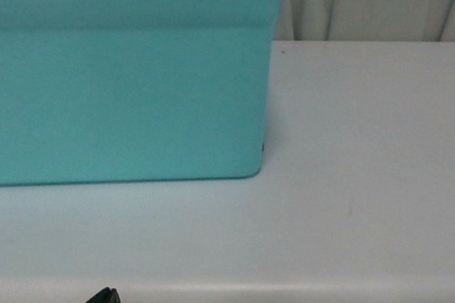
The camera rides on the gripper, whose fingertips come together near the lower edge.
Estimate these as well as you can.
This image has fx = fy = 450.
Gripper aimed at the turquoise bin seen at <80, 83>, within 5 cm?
Nope

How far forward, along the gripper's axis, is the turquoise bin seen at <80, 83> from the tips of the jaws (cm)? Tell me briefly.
Around 17.2 cm forward.

